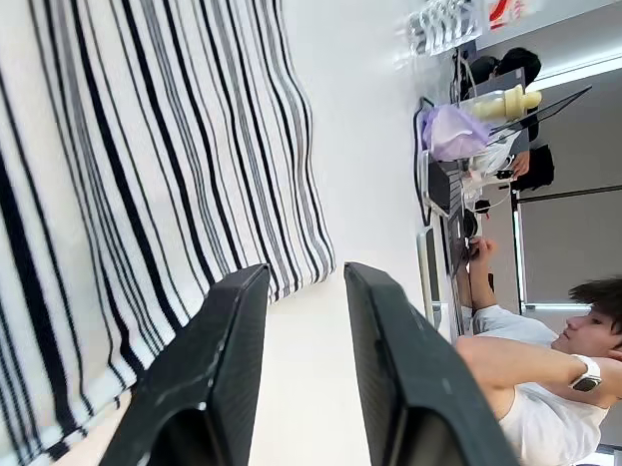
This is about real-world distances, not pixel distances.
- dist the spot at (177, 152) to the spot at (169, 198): 19 mm
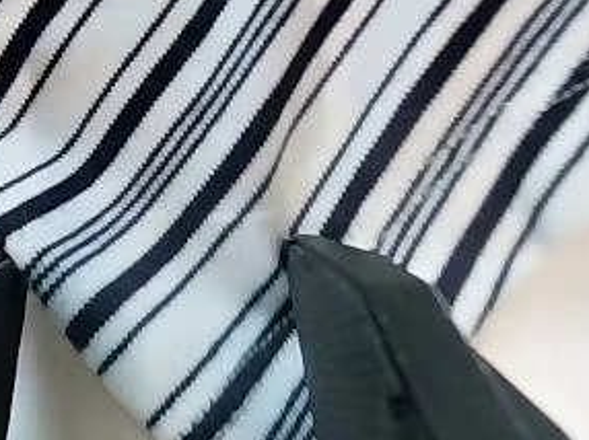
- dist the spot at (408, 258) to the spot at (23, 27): 70 mm
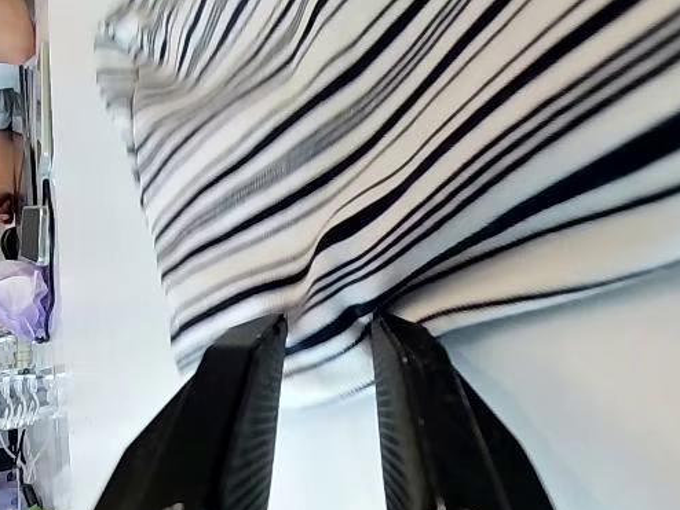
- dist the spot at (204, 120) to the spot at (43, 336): 569 mm
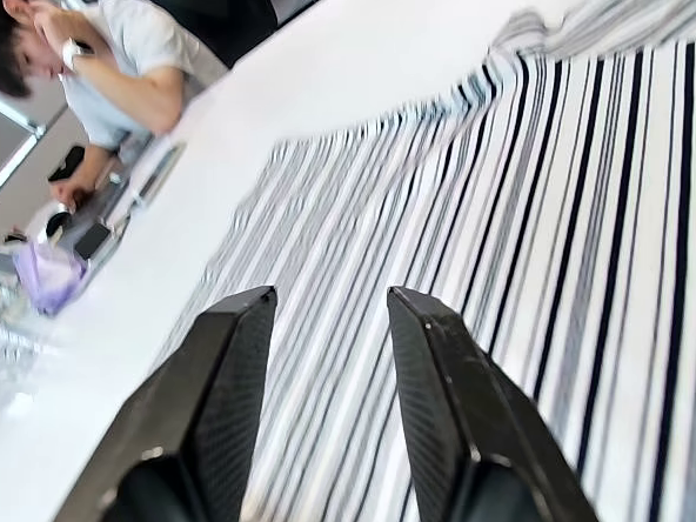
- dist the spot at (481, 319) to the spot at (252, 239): 250 mm
